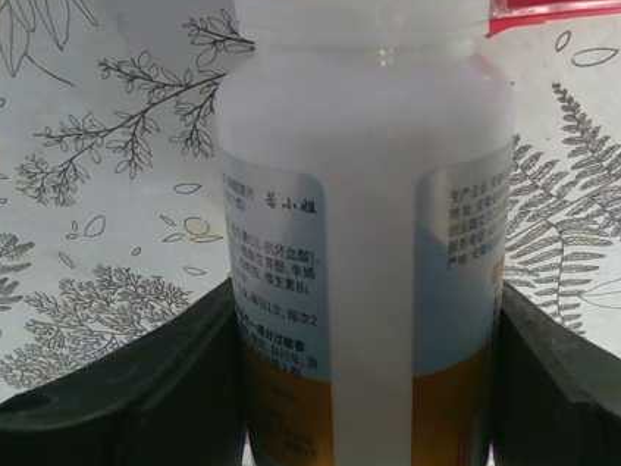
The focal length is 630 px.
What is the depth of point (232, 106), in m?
0.091
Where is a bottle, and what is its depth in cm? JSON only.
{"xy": [364, 108], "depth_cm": 8.4}
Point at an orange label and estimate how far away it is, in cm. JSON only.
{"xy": [287, 399], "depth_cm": 10.4}
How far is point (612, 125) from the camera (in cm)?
15.2
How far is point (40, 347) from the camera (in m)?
0.233
